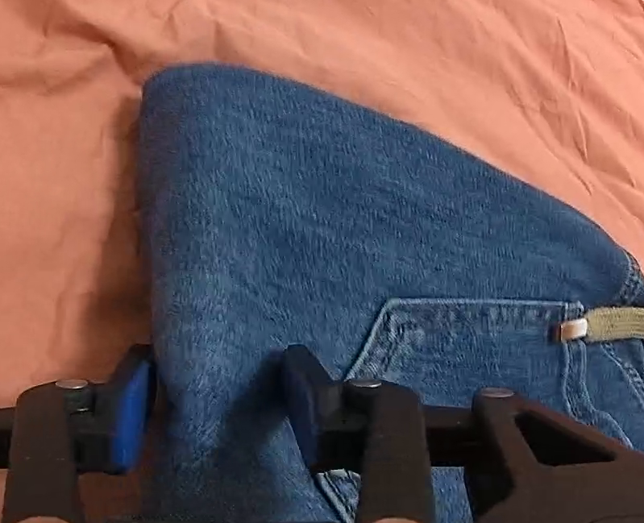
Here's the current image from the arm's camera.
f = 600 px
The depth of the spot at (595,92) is 45.0 cm.
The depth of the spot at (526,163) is 34.2 cm.
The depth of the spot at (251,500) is 13.5 cm.
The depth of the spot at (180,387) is 13.3 cm.
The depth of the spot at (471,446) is 9.8 cm.
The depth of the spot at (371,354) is 17.4 cm.
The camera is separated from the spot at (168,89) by 18.6 cm.
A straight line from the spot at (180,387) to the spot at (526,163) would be 27.5 cm long.
